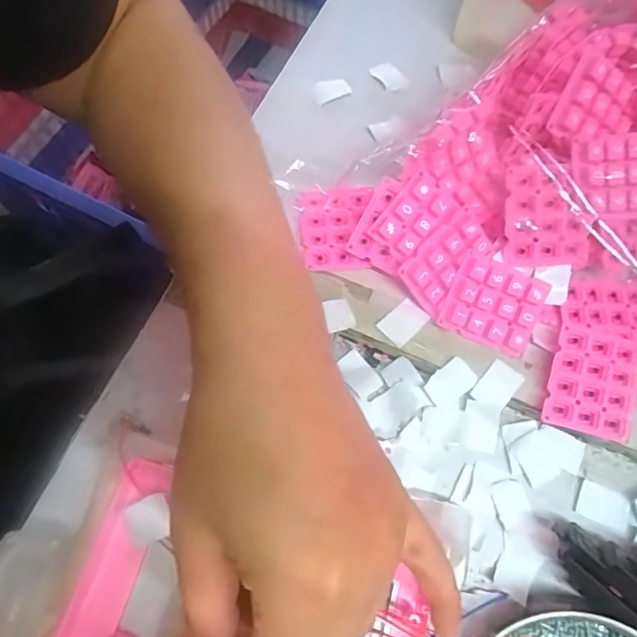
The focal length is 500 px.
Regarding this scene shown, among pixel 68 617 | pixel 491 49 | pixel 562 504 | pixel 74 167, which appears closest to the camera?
pixel 68 617

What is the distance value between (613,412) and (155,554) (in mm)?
263

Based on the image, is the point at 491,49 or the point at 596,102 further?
the point at 491,49

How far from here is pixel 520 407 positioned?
0.304 metres

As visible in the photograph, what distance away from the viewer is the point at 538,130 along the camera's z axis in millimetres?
313

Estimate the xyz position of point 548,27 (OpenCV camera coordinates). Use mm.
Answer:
(138, -174, 302)

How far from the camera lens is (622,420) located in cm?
29.1

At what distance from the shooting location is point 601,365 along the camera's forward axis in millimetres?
296

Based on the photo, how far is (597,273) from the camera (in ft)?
1.068

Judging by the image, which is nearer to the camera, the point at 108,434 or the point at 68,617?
the point at 68,617

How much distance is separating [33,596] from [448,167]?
31.9cm

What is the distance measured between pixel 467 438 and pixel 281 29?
1.283 metres

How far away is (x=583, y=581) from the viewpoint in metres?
0.275

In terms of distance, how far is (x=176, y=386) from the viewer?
308 millimetres

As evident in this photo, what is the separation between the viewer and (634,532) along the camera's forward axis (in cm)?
28.6

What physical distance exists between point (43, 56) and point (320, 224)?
172 mm

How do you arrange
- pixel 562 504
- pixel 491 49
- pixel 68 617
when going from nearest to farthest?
pixel 68 617
pixel 562 504
pixel 491 49

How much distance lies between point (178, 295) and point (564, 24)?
11.50 inches

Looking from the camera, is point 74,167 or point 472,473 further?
point 74,167

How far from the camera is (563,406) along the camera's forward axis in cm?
29.2

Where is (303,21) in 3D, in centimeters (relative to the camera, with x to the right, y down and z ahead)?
(-3.6, -71.4, 120.9)

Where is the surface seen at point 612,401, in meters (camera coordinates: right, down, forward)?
(0.171, 0.048, 0.292)

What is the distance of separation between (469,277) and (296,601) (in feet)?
0.705
